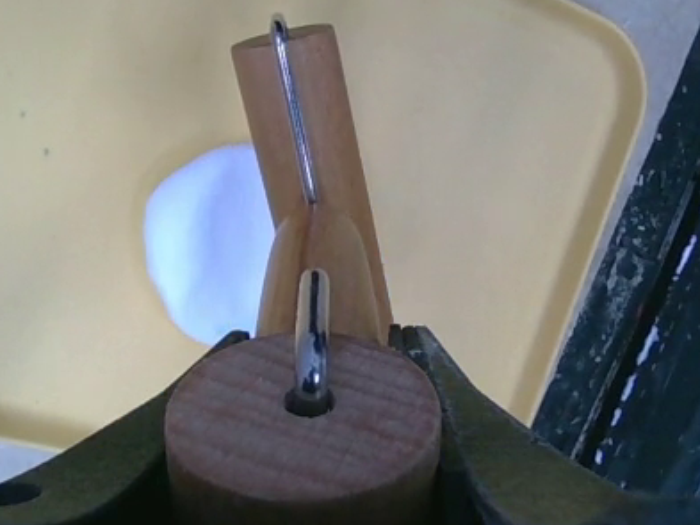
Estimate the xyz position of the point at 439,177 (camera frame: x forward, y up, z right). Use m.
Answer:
(0.308, 0.035, 0.036)

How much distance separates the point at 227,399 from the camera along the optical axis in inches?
3.60

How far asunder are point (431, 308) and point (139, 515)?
0.824ft

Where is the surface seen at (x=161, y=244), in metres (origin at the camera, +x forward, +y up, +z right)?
(0.275, 0.007, -0.067)

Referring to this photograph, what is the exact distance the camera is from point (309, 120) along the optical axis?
0.200m

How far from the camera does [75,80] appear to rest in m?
0.262

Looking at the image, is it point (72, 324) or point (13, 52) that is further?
point (72, 324)

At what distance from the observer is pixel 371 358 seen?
0.315 feet

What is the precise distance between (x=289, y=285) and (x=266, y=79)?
0.077 meters

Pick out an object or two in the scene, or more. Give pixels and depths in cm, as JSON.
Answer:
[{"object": "dough", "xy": [202, 241], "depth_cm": 27.9}, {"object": "pin", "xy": [307, 166], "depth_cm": 20.2}]

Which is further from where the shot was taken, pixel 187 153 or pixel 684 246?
pixel 684 246

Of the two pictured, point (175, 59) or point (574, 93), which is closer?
point (175, 59)

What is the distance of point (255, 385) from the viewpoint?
0.093 metres

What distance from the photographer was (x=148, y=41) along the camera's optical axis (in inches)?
10.46

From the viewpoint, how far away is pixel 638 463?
1.195 ft

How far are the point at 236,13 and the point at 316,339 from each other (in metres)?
0.205

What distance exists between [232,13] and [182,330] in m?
0.118

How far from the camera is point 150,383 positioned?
29.2 cm
